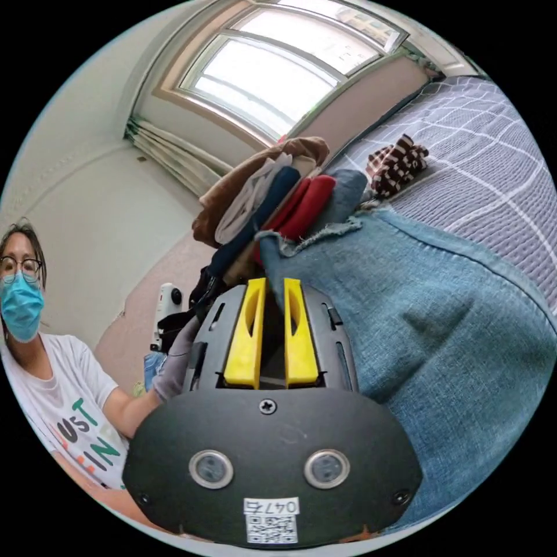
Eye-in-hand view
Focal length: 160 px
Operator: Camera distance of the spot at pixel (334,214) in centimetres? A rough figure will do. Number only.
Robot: 28
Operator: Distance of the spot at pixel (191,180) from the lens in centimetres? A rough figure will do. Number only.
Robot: 149
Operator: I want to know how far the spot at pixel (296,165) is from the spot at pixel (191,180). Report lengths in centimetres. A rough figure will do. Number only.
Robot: 185
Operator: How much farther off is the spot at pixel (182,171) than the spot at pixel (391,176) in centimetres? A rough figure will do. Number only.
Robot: 109
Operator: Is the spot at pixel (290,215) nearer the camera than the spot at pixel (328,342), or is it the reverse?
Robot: spot at pixel (328,342)
